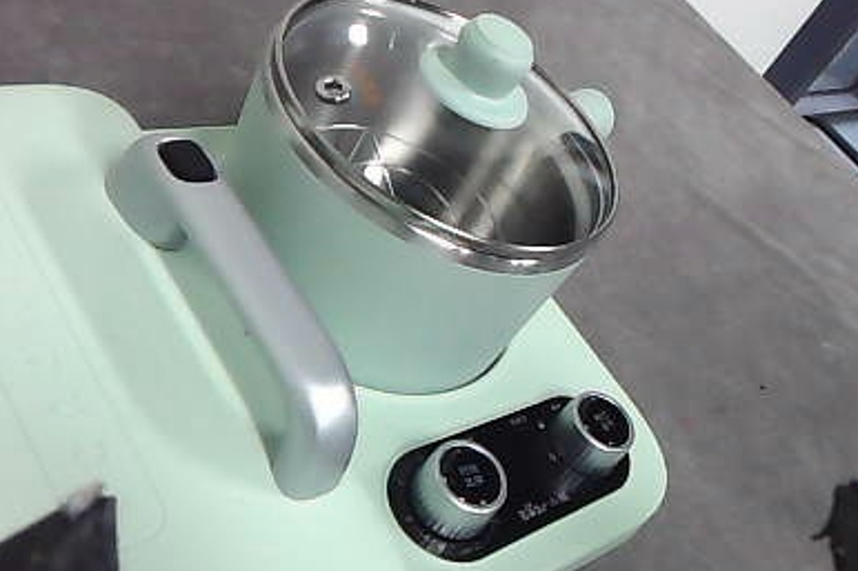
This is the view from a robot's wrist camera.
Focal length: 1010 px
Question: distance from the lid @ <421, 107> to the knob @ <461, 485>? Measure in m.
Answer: My estimate is 0.152 m.

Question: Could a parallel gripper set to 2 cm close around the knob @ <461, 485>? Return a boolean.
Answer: False

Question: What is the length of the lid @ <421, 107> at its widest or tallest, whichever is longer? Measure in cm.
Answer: It measures roughly 15.5 cm.

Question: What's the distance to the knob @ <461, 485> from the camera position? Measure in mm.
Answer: Maybe 391 mm.

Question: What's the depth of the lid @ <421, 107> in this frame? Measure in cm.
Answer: 41.1 cm or so.

